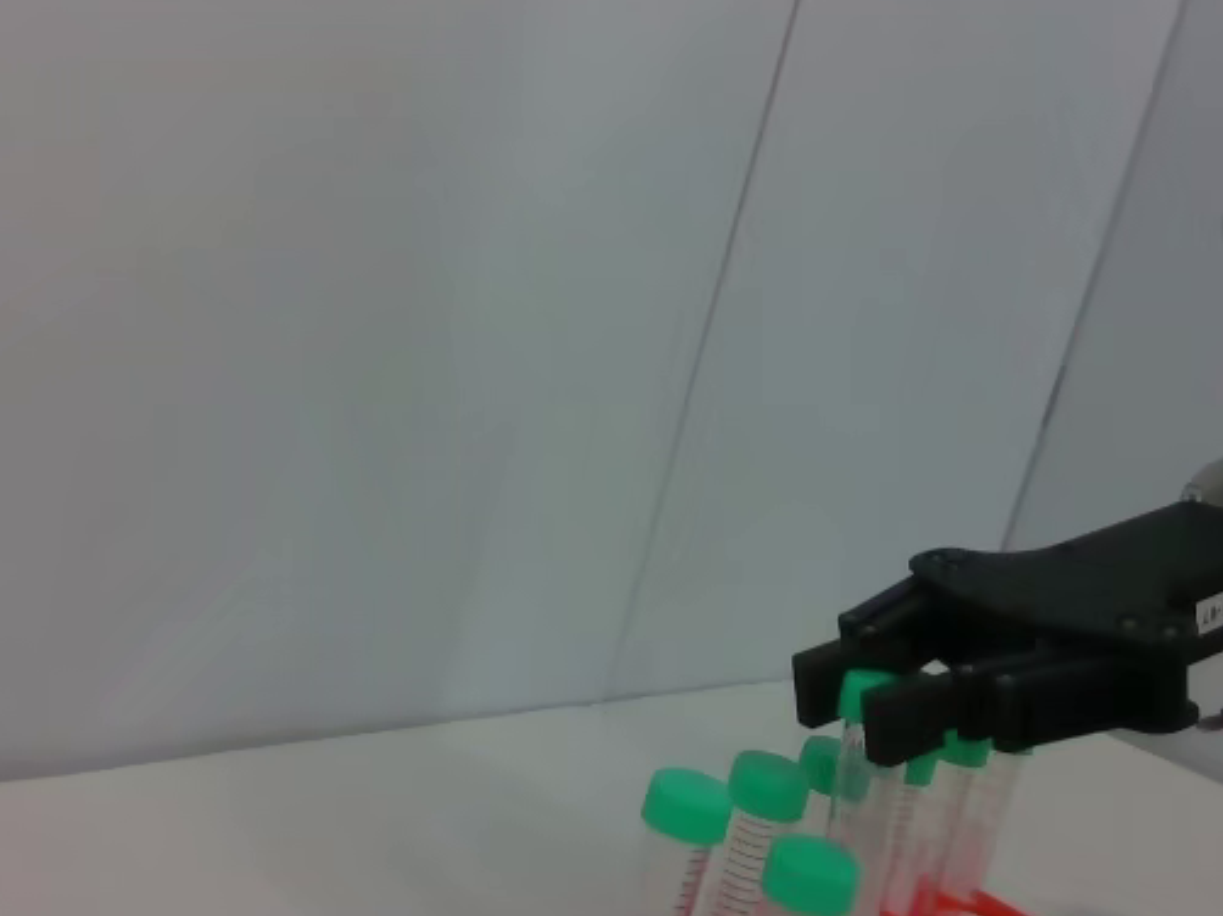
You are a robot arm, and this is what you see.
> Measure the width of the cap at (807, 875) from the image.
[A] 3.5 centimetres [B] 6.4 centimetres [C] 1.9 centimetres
C
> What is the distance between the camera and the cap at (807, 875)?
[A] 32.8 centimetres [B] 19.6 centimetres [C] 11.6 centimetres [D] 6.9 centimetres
A
